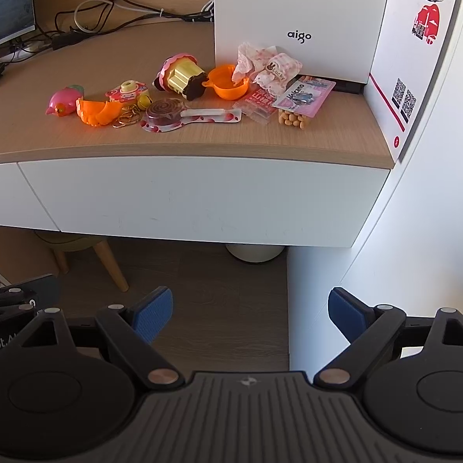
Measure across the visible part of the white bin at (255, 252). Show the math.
Actual size ~ 19.2 cm
Opposite edges: (230, 253), (279, 255)
Size in pixels = sqrt((279 - 230)**2 + (255 - 253)**2) = 49 px
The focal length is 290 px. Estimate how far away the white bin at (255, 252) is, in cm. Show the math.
Distance = focal length * actual size / size in pixels = 290 * 19.2 / 49 = 113.6 cm
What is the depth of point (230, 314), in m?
0.985
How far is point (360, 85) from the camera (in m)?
0.358
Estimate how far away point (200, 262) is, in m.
1.093
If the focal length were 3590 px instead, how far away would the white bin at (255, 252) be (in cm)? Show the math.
Distance = focal length * actual size / size in pixels = 3590 * 19.2 / 49 = 1406.7 cm
